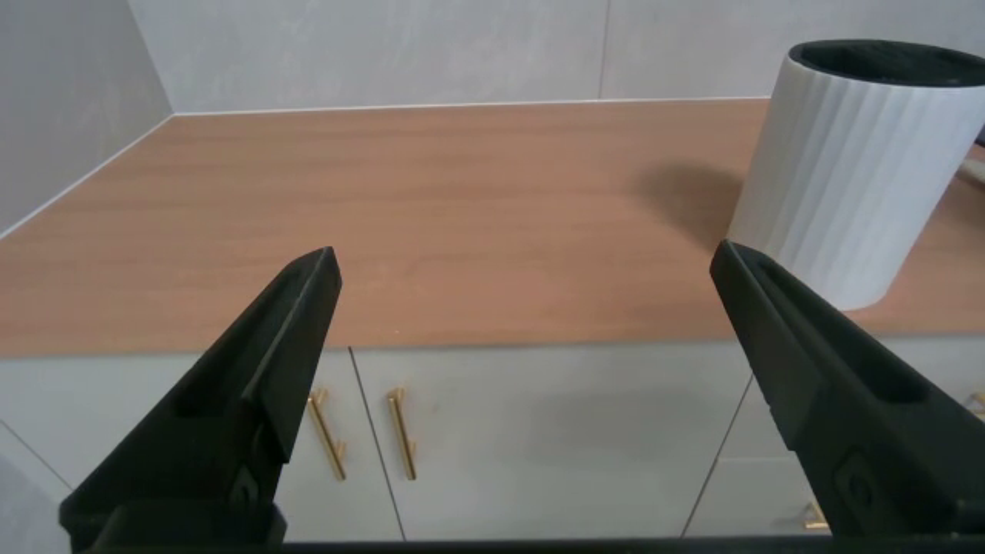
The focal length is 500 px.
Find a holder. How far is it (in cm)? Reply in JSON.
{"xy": [854, 162], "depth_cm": 38.5}
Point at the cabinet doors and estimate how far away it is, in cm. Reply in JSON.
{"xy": [537, 431], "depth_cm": 55.7}
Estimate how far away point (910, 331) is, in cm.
46.2
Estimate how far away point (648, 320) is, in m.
0.46
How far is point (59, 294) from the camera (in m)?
0.49
